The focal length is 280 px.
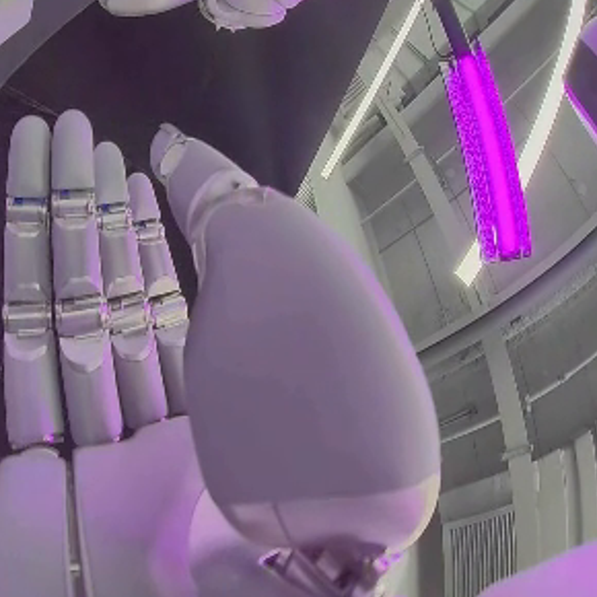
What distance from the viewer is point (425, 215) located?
2657mm

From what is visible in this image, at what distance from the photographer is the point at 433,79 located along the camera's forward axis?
290.8 cm

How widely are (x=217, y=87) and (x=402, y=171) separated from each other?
91.01 inches

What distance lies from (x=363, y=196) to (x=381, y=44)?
1851 millimetres

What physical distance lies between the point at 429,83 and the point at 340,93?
2.416 meters

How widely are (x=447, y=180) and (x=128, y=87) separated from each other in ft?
9.566

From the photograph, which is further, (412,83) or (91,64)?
(412,83)

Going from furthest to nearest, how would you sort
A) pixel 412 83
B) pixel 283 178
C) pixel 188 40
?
pixel 412 83 → pixel 283 178 → pixel 188 40

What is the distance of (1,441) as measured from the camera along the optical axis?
39.8cm

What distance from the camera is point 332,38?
43.46 inches

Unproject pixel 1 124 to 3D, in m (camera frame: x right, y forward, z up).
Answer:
(-0.976, 0.477, 0.455)

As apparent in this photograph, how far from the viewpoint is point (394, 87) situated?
10.357 ft

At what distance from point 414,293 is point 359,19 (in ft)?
6.716

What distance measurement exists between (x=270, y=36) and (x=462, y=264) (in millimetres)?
1306

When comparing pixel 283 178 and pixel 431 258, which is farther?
pixel 431 258

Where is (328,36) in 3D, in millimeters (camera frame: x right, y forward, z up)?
(203, 1088, 965)

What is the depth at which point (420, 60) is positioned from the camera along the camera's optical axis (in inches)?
118.00

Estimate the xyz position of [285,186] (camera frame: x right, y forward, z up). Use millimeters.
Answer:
(-62, 1482, 490)

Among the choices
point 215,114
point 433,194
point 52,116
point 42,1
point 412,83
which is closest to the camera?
point 42,1

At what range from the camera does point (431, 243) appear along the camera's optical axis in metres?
2.628

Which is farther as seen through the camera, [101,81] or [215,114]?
[215,114]

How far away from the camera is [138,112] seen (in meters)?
0.852

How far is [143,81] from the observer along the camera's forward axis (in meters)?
0.790
